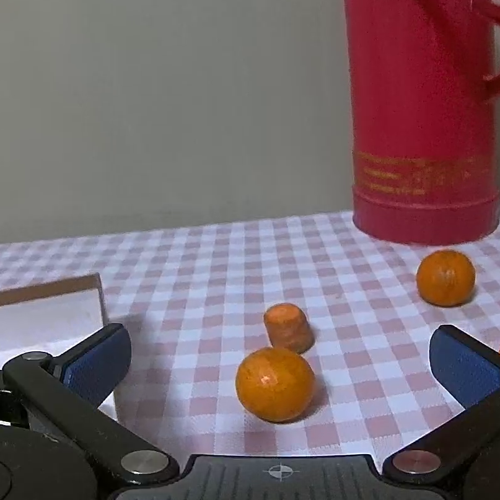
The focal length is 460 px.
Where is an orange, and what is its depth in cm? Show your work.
Position in the image: (276, 383)
Edges: (235, 384), (314, 384)
Apparent size = 314 - 235 = 79 px
Actual size: about 3.8 cm
Depth = focal length * actual size / apparent size = 460 * 3.8 / 79 = 22.1 cm
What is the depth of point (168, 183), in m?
0.539
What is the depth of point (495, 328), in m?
0.274
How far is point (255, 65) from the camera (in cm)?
50.4
